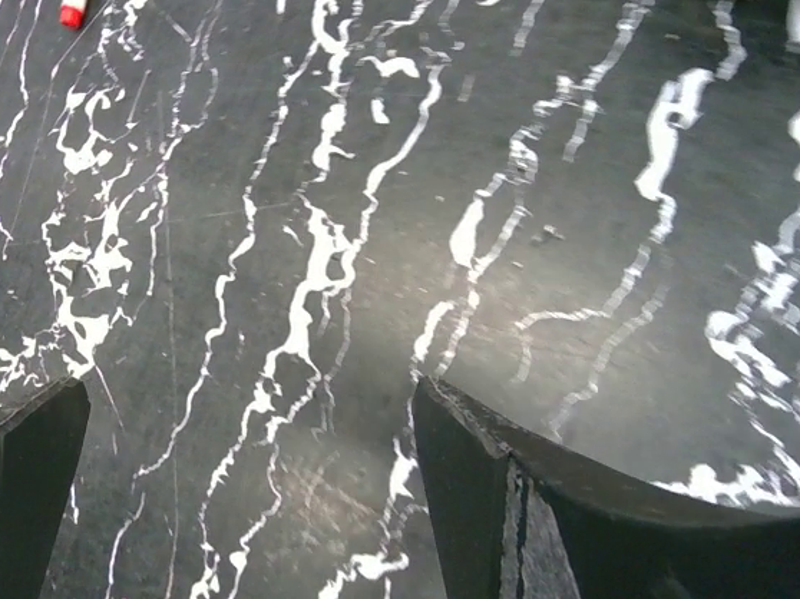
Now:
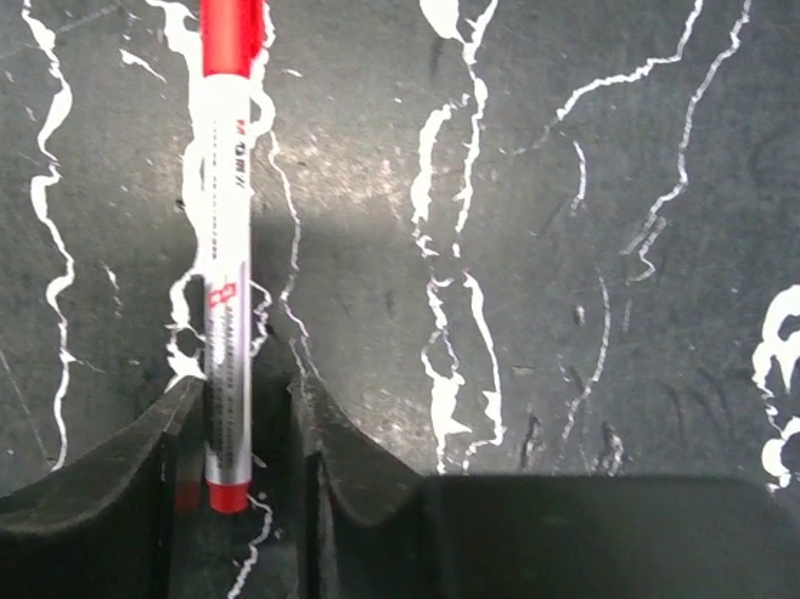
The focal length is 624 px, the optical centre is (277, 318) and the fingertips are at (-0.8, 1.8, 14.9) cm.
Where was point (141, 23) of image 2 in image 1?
[299, 214]
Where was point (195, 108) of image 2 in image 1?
[312, 263]
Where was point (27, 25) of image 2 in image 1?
[244, 201]
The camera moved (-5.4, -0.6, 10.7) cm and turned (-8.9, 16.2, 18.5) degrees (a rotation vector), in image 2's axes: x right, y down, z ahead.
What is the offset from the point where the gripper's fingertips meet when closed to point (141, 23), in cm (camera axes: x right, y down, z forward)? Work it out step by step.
Same point in image 1: (299, 214)
Lens distortion: small
Without the rotation = (299, 214) rotated by (8.9, -16.2, -18.5) degrees = (65, 134)
Disparity in y = 134 − 23 = 111 px
Pixels from centre = 134 − 318 = -184 px
Depth = (focal length × move down − pixels from centre × move ahead) / disparity = (624 × (-0.6) − (-184) × 10.7) / 111 = (-374.4 − (-1968.8)) / 111 = 1594.4 / 111 = 14.4 cm
Right of the camera = (x − centre x) × depth / focal length = (141 − 277) × 14.4 / 624 = -3.1 cm
Down from the camera = (y − centre y) × depth / focal length = (23 − 318) × 14.4 / 624 = -6.8 cm
Offset = (right, down, depth) − fingertips = (-3.1, -6.8, 14.4) − (-0.8, 1.8, 14.9) = (-2.3, -8.6, -0.5) cm
Would closing now pinch that exact spot? no
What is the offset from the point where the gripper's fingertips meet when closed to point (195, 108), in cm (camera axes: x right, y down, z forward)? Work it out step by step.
Same point in image 1: (312, 263)
Lens distortion: small
Without the rotation = (312, 263) rotated by (8.9, -16.2, -18.5) degrees = (97, 182)
Disparity in x = 97 − 195 = -98 px
Pixels from centre = 97 − 277 = -180 px
Depth = (focal length × move right − pixels from centre × move ahead) / disparity = (624 × (-5.4) − (-180) × 10.7) / (-98) = (-3369.6 − (-1926)) / (-98) = -1443.6 / (-98) = 14.7 cm
Right of the camera = (x − centre x) × depth / focal length = (195 − 277) × 14.7 / 624 = -1.9 cm
Down from the camera = (y − centre y) × depth / focal length = (108 − 318) × 14.7 / 624 = -4.9 cm
Offset = (right, down, depth) − fingertips = (-1.9, -4.9, 14.7) − (-0.8, 1.8, 14.9) = (-1.1, -6.7, -0.2) cm
Would closing now pinch that exact spot? no
